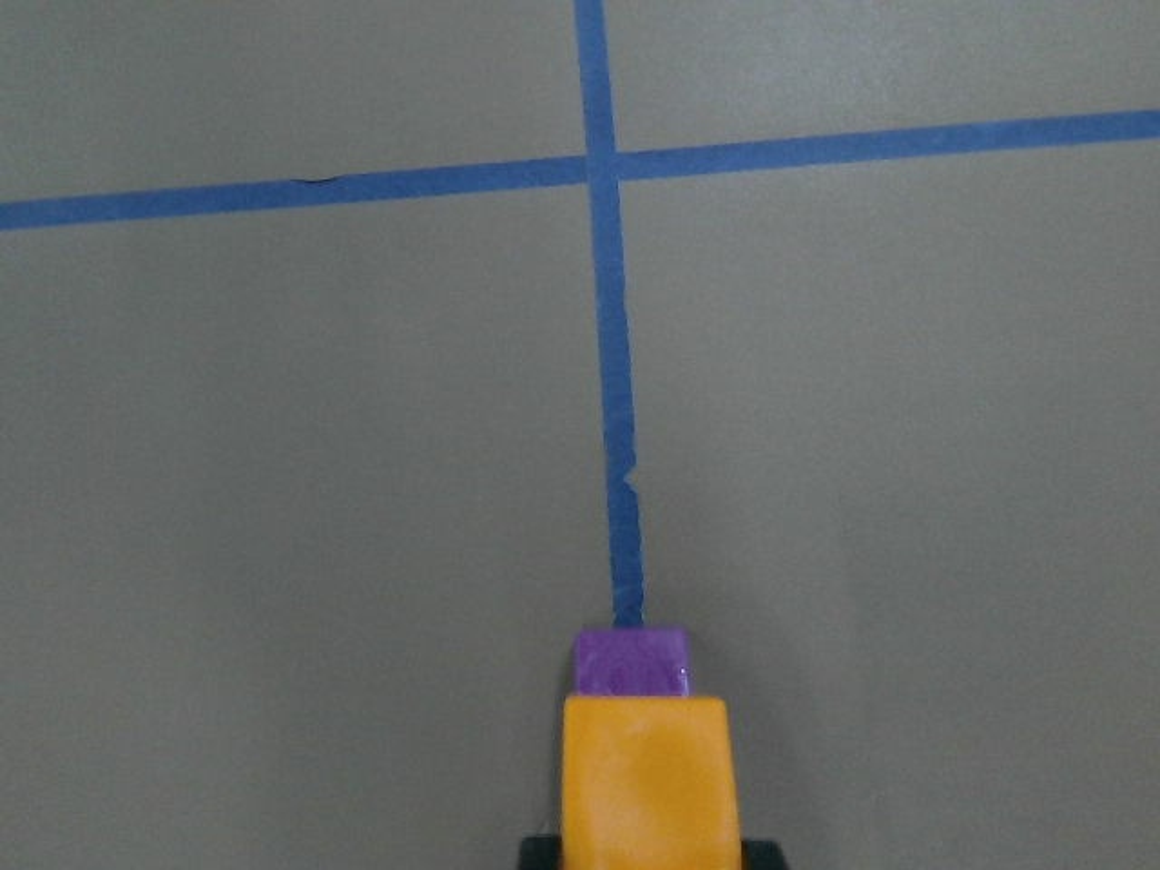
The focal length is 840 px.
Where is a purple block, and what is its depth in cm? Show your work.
Pixel: (618, 660)
Edges: (575, 661), (687, 661)
Apparent size = 687 − 575 = 112 px
True size ≈ 3.2 cm
Distance from the camera = focal length × true size / apparent size = 840 × 3.2 / 112 = 24.0 cm
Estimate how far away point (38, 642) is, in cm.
26.7
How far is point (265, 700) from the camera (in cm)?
26.1
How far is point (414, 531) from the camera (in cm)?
26.6
